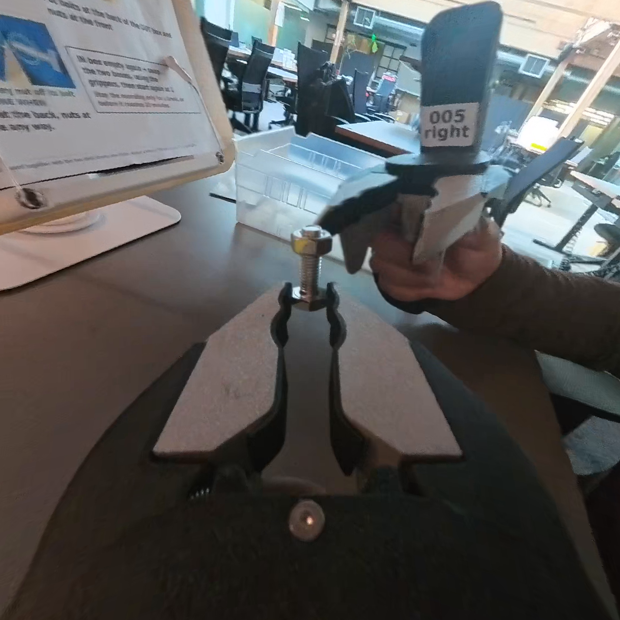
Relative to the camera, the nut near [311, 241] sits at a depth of 124 mm.
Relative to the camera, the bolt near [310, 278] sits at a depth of 135 mm.
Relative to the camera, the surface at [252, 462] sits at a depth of 71 mm.
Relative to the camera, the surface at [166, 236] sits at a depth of 348 mm.
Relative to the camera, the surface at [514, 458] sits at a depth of 63 mm.
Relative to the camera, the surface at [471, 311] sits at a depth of 316 mm.
